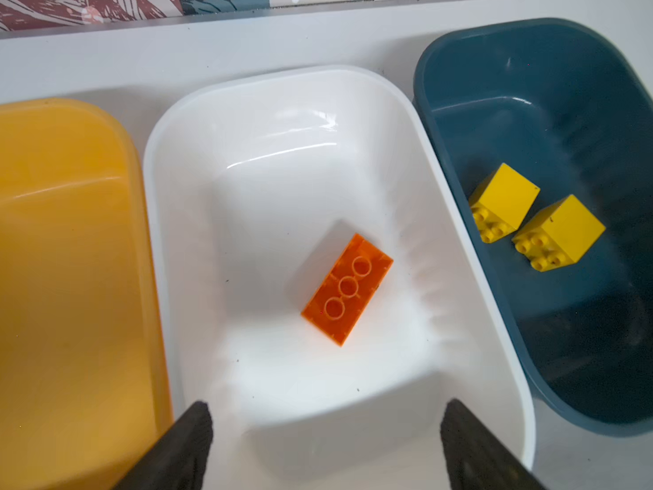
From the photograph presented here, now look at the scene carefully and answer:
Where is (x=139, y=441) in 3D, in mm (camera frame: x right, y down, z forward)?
(-113, 111, 181)

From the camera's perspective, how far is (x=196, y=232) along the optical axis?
20.1 cm

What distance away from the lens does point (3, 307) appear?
195 mm

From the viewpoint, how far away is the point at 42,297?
19.8cm

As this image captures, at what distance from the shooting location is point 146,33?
0.268 metres

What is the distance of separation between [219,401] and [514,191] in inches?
9.19

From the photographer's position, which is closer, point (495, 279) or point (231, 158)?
point (495, 279)

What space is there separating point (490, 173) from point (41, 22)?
0.434 meters

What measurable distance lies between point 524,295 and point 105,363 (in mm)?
295

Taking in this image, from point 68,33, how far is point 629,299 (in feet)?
1.688

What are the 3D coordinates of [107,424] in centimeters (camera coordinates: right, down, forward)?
(-13.3, 10.2, 18.2)

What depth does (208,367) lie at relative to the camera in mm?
169

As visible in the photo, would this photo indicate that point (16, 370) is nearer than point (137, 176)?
No

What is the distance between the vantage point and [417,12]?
30.3cm

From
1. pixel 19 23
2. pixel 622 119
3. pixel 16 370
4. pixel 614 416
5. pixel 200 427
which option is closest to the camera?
pixel 200 427

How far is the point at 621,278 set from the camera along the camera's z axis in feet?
0.771

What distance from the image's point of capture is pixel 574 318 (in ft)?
0.740

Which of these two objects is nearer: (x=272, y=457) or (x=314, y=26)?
(x=272, y=457)

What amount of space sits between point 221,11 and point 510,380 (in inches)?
15.20

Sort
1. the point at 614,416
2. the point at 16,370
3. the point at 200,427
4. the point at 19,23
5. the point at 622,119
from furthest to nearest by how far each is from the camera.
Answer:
the point at 19,23, the point at 622,119, the point at 16,370, the point at 614,416, the point at 200,427

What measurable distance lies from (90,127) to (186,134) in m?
0.053

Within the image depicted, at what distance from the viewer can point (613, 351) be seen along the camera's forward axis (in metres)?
0.219

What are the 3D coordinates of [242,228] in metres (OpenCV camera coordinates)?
(-0.062, -0.012, 0.221)
